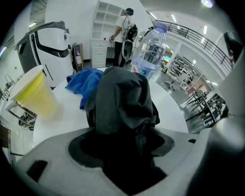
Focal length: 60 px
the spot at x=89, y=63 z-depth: 1.59m
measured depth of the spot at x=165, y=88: 1.74m
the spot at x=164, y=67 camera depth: 3.29m
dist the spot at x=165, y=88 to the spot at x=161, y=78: 0.76m
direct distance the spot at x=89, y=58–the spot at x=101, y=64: 0.64m
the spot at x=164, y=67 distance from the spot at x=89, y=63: 4.53m
